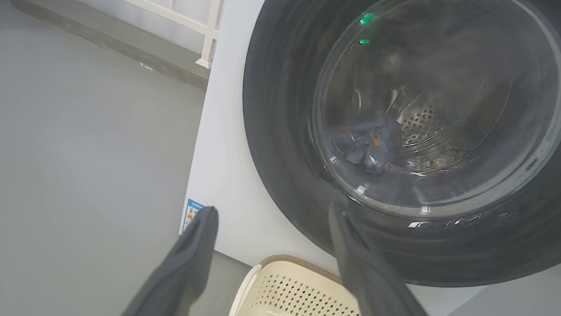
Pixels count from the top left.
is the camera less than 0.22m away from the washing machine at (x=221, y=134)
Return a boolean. false
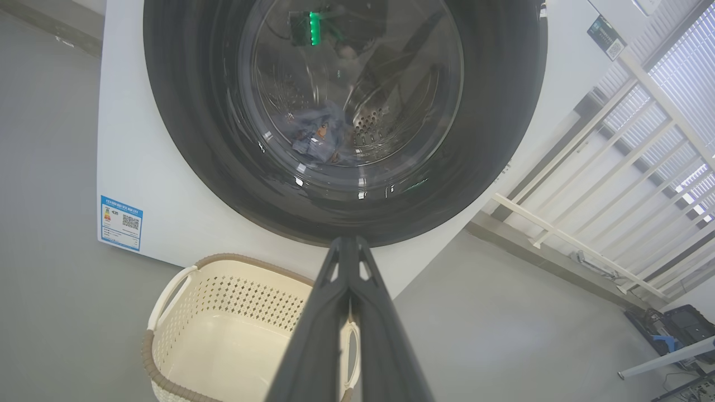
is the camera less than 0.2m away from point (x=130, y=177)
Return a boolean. false
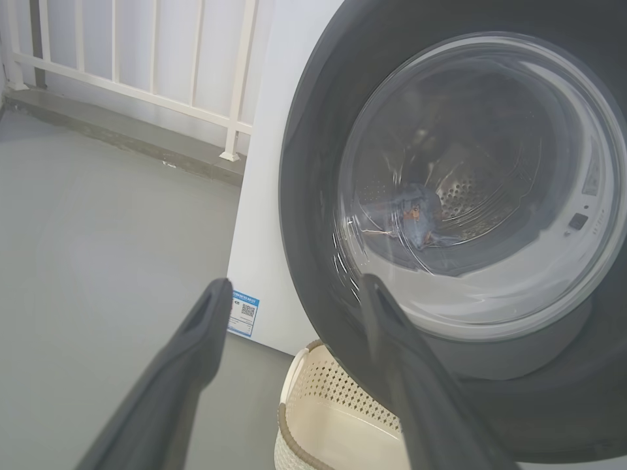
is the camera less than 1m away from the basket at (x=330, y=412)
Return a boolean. true
